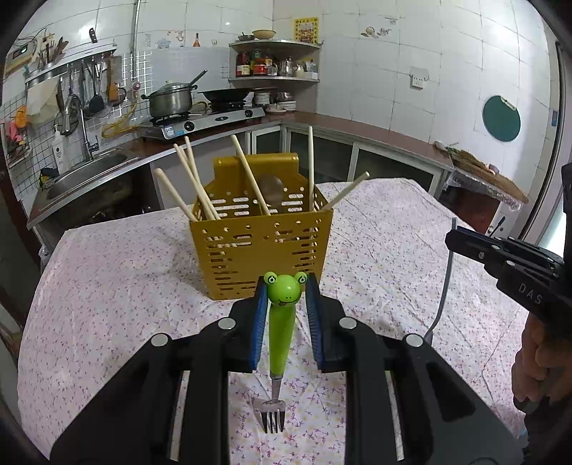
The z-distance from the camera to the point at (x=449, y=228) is 0.44 meters.
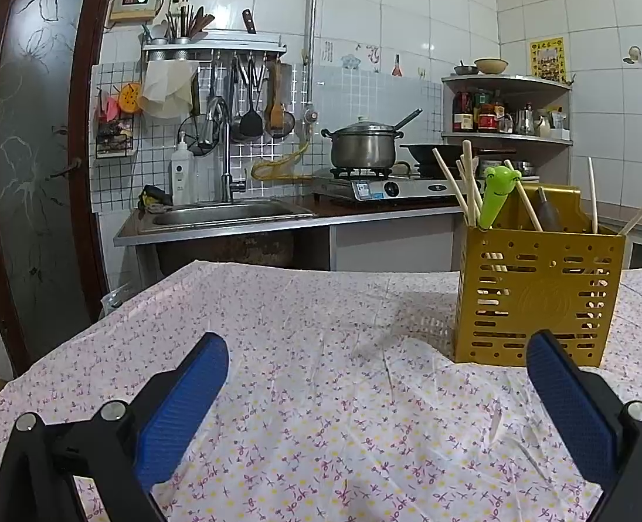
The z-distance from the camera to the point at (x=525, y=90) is 1.66 meters.
